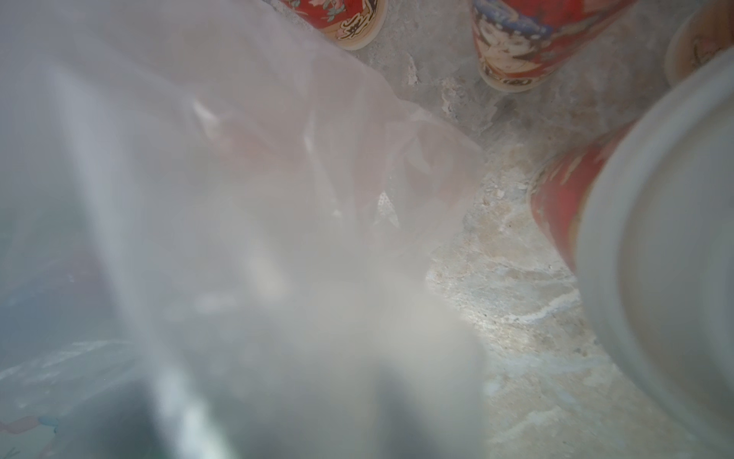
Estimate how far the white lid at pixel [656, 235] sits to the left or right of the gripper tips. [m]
0.061 m to the right
